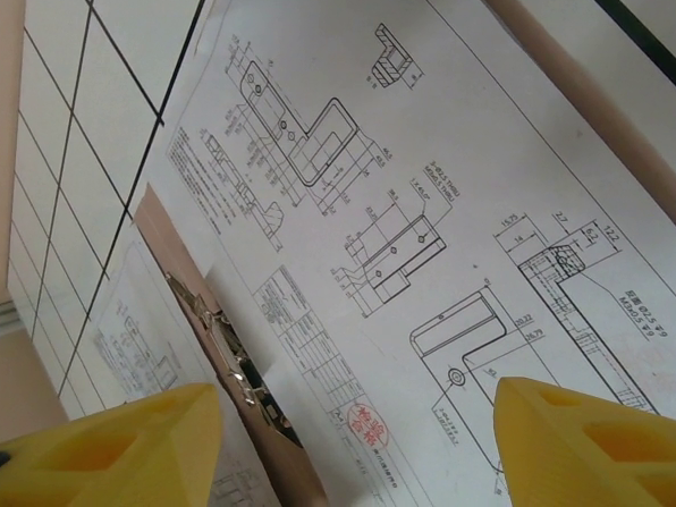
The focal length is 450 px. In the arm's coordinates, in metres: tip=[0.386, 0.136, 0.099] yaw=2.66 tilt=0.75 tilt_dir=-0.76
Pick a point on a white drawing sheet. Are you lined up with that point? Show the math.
White drawing sheet: at (412, 229)
Spot straight below the gripper: (517, 287)
Offset right in the image ≈ -0.042 m
Offset up in the image ≈ 0.014 m
Image right, in the arm's axes = (cos(yaw), sin(yaw)) = (cos(2.66), sin(2.66)) = (-0.886, 0.463)
Image up, in the arm's axes = (-sin(yaw), cos(yaw)) = (-0.463, -0.886)
Move = offset right × image right + offset up × image up = -0.042 × (-0.886, 0.463) + 0.014 × (-0.463, -0.886) = (0.031, -0.032) m
Goal = tip + move = (0.386, 0.136) + (0.031, -0.032) = (0.417, 0.104) m
Length of the move = √(0.031² + (-0.032)²) = 0.045 m
Lined up (within 0.02 m)? 0.045 ≥ 0.02, so no
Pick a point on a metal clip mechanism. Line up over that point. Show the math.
Metal clip mechanism: at (253, 390)
Spot straight below the gripper: (517, 287)
Offset right in the image ≈ -0.160 m
Offset up in the image ≈ -0.110 m
Image right, in the arm's axes = (cos(yaw), sin(yaw)) = (cos(2.66), sin(2.66)) = (-0.886, 0.463)
Image up, in the arm's axes = (-sin(yaw), cos(yaw)) = (-0.463, -0.886)
Move = offset right × image right + offset up × image up = -0.160 × (-0.886, 0.463) + (-0.110) × (-0.463, -0.886) = (0.193, 0.023) m
Goal = tip + move = (0.386, 0.136) + (0.193, 0.023) = (0.579, 0.159) m
Length of the move = √(0.193² + 0.023²) = 0.194 m
Lined up already (within 0.02 m)? 0.194 ≥ 0.02, so no
